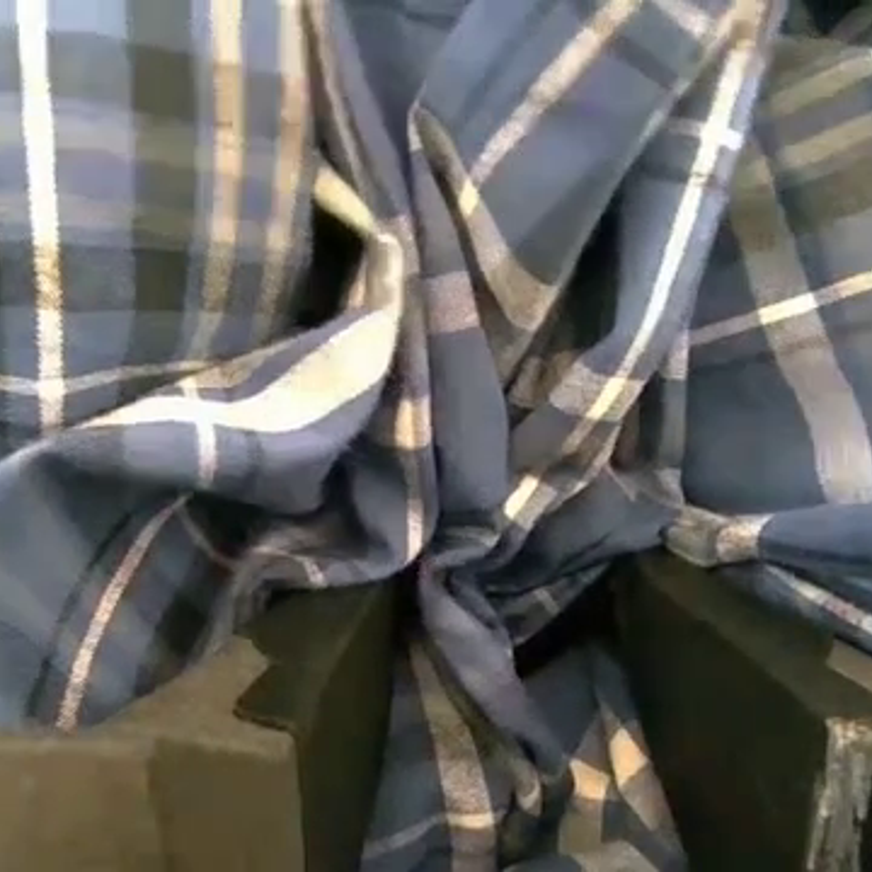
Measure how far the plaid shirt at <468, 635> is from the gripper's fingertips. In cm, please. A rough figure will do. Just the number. 2
